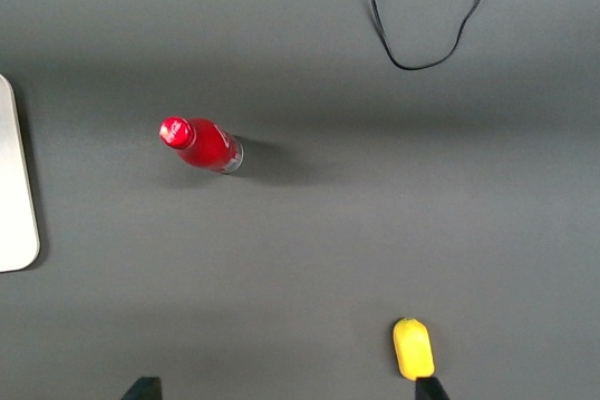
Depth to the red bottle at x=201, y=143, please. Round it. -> 43 centimetres from the camera.
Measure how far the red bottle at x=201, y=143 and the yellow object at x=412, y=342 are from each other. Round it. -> Estimated: 36 centimetres.
